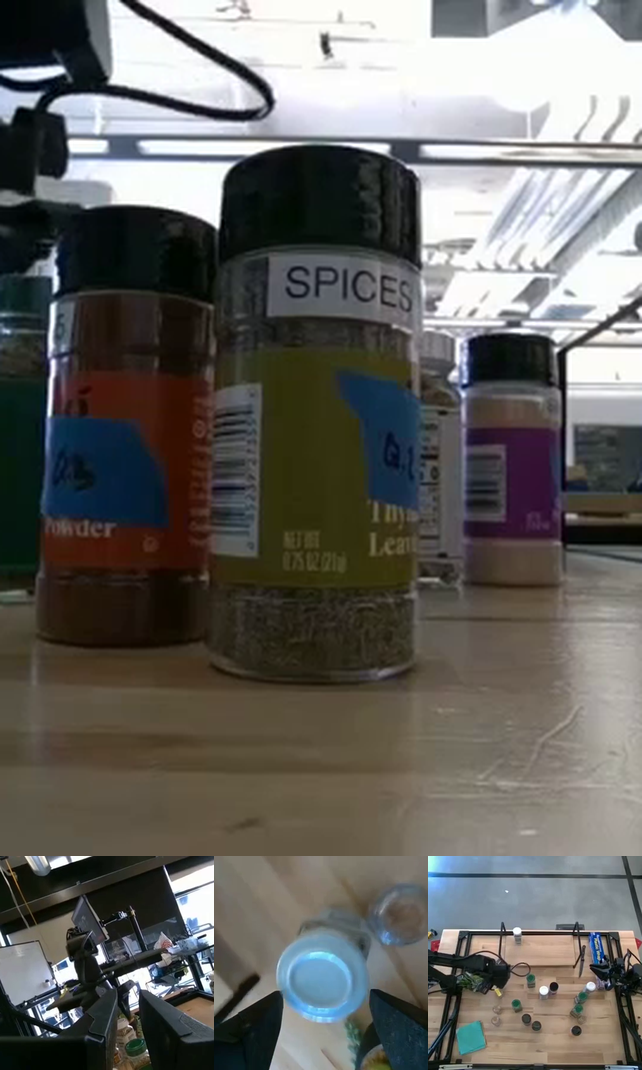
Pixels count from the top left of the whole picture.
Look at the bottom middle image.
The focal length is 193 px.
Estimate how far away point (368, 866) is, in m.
0.164
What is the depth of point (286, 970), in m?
0.099
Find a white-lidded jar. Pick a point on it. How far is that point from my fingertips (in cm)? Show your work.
Where the fingertips would meet: at (328, 998), depth ~ 11.0 cm
White-lidded jar: at (323, 982), depth ~ 9.6 cm
Forward = object depth - fingertip depth = 9.6 - 11.0 = -1.4 cm
Right of the fingertips ~ -0.4 cm
Down from the fingertips ~ -1.0 cm
Total distance = sqrt(forward**2 + right**2 + down**2) = sqrt((-1.4)**2 + (-0.4)**2 + (-1.0)**2) = 1.8 cm
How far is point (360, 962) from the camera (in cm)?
9.5
